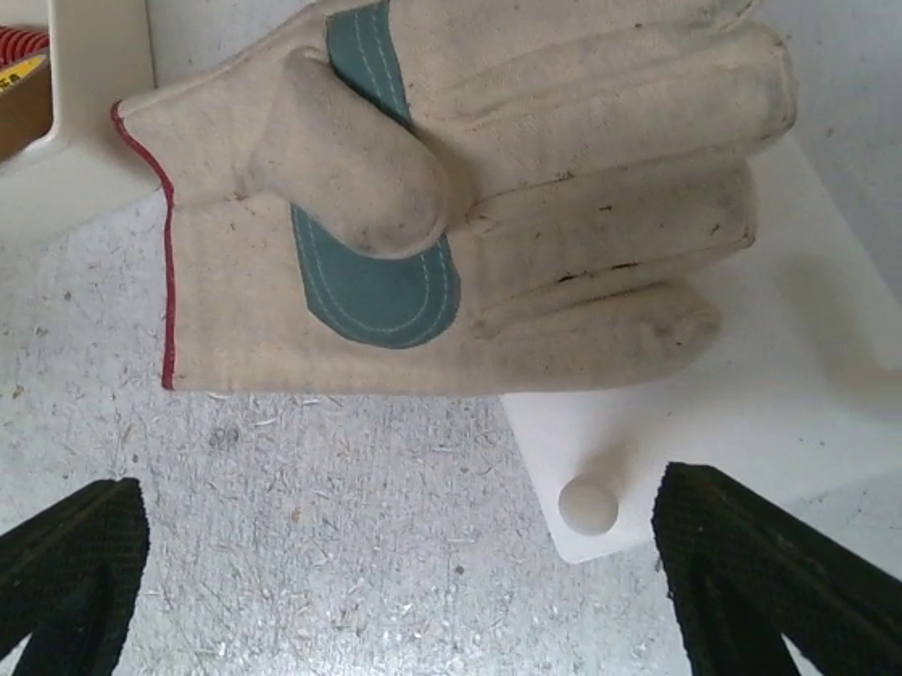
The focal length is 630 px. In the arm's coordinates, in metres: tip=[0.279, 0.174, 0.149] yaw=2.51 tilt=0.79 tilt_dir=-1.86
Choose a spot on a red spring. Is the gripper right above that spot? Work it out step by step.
Red spring: pixel (2, 47)
Going straight down, the gripper lands at: (519, 475)
Gap right in the picture ≈ -0.253 m
Gap up in the picture ≈ 0.214 m
Picture right, in the arm's axes = (cos(yaw), sin(yaw)) = (cos(2.51), sin(2.51)) = (-0.807, 0.590)
Picture up, in the arm's axes = (-sin(yaw), cos(yaw)) = (-0.590, -0.807)
Move = gap right × picture right + gap up × picture up = -0.253 × (-0.807, 0.590) + 0.214 × (-0.590, -0.807) = (0.078, -0.322) m
New position = tip + move = (0.279, 0.174) + (0.078, -0.322) = (0.357, -0.148) m
Length of the move = √(0.078² + (-0.322)²) = 0.331 m
Lined up (within 0.02 m)? 0.331 ≥ 0.02, so no
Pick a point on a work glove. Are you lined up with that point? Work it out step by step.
Work glove: pixel (456, 185)
Going straight down, the gripper lands at: (519, 475)
Gap right in the picture ≈ -0.004 m
Gap up in the picture ≈ 0.084 m
Picture right, in the arm's axes = (cos(yaw), sin(yaw)) = (cos(2.51), sin(2.51)) = (-0.807, 0.590)
Picture up, in the arm's axes = (-sin(yaw), cos(yaw)) = (-0.590, -0.807)
Move = gap right × picture right + gap up × picture up = -0.004 × (-0.807, 0.590) + 0.084 × (-0.590, -0.807) = (-0.046, -0.070) m
New position = tip + move = (0.279, 0.174) + (-0.046, -0.070) = (0.233, 0.104) m
Length of the move = √((-0.046)² + (-0.070)²) = 0.084 m
Lined up (within 0.02 m)? 0.084 ≥ 0.02, so no
